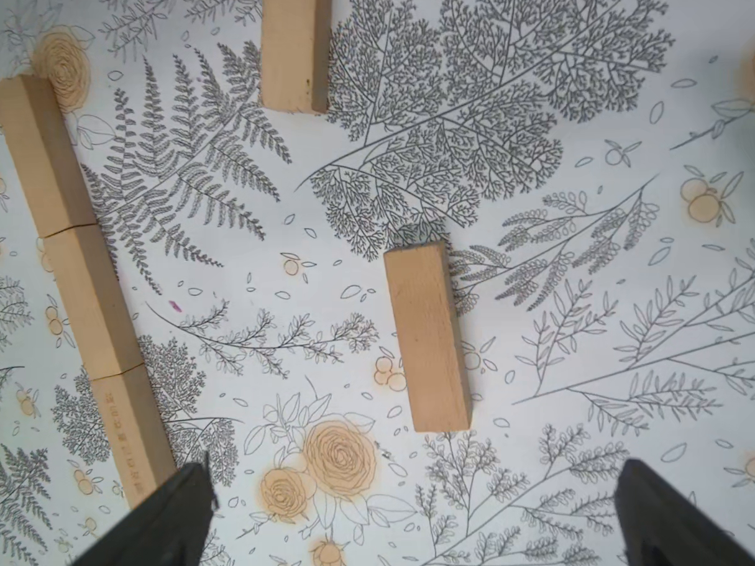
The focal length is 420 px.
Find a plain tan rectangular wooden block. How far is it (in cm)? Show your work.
Position in the image: (416, 267)
Endpoints: (413, 247), (443, 431)
Apparent size = √((443 - 413)² + (431 - 247)²) = 186 px
Real size ≈ 7.6 cm
Distance from the camera = focal length · real size / apparent size = 420 · 7.6 / 186 = 17.2 cm
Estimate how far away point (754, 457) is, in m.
0.167
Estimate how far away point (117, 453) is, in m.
0.230
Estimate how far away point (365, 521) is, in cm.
21.4
